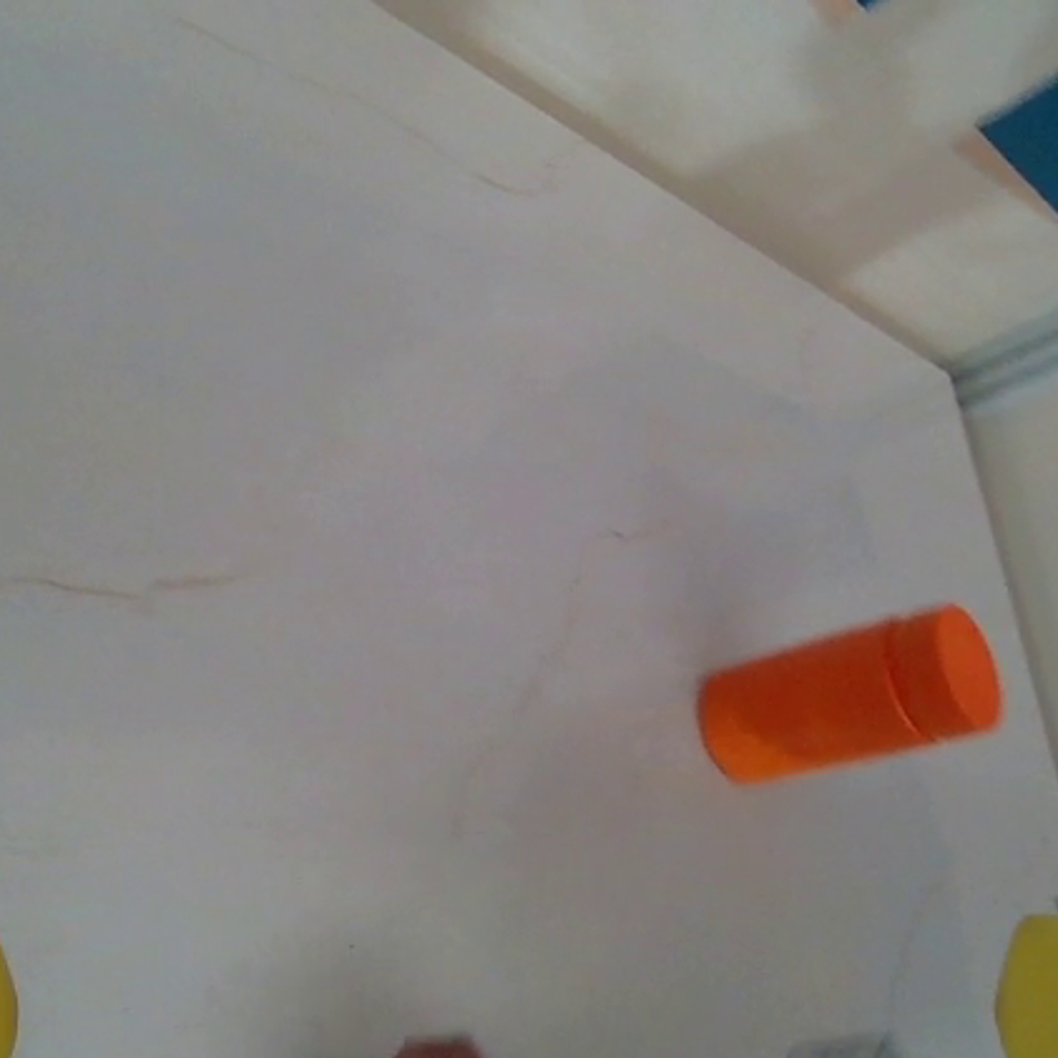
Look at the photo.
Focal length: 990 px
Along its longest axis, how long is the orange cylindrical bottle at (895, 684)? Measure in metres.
0.116 m
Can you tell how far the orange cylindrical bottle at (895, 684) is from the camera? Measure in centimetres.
36.4 cm
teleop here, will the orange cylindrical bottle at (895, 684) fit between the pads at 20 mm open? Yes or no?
no
